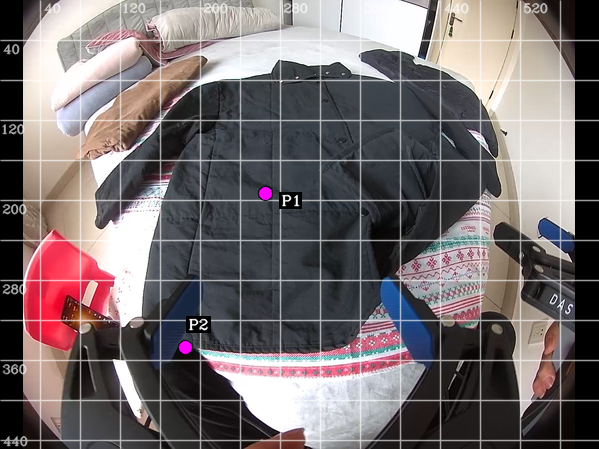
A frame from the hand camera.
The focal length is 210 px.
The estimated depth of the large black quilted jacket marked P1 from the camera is 301 millimeters.
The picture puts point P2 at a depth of 193 millimeters.
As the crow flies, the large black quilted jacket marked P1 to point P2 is 233 millimeters.
